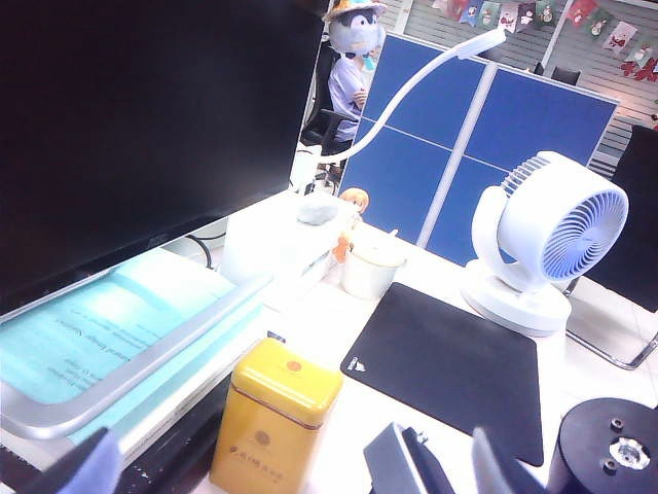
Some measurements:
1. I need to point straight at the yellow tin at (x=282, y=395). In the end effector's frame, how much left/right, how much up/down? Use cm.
Shift 3.7 centimeters left and 20.1 centimeters down.
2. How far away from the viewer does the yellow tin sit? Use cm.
It's about 36.8 centimeters away.
